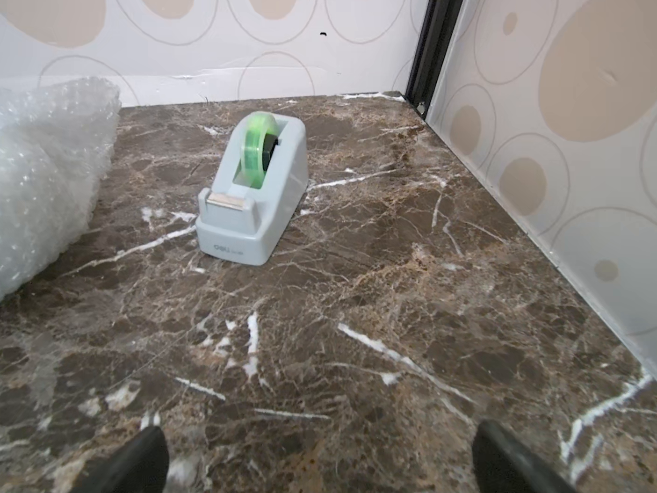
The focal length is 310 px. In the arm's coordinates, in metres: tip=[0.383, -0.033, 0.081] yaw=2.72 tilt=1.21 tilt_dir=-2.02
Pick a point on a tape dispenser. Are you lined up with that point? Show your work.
Tape dispenser: pixel (251, 185)
Where the gripper would land, going straight down: (312, 486)
Offset right in the picture ≈ -0.049 m
Offset up in the picture ≈ 0.163 m
Picture right, in the arm's axes = (cos(yaw), sin(yaw)) = (cos(2.72), sin(2.72)) = (-0.912, 0.409)
Picture up, in the arm's axes = (-sin(yaw), cos(yaw)) = (-0.409, -0.912)
Move = offset right × picture right + offset up × picture up = -0.049 × (-0.912, 0.409) + 0.163 × (-0.409, -0.912) = (-0.022, -0.169) m
New position = tip + move = (0.383, -0.033) + (-0.022, -0.169) = (0.361, -0.202) m
Length of the move = √((-0.022)² + (-0.169)²) = 0.170 m
Lined up (within 0.02 m)? 0.170 ≥ 0.02, so no
